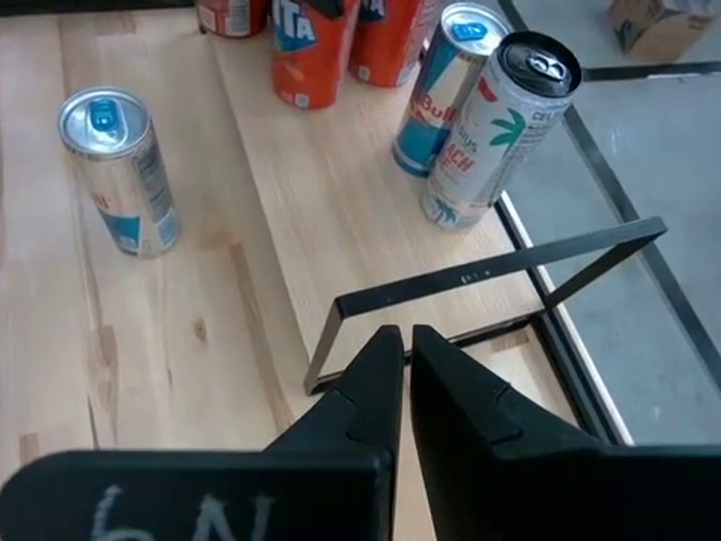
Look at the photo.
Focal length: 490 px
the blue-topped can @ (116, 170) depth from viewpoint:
29.8 centimetres
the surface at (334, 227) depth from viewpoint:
39.2 centimetres
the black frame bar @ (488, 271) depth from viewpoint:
24.1 centimetres
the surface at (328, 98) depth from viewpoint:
43.7 centimetres
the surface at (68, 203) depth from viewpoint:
40.7 centimetres
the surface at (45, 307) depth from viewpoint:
36.8 centimetres
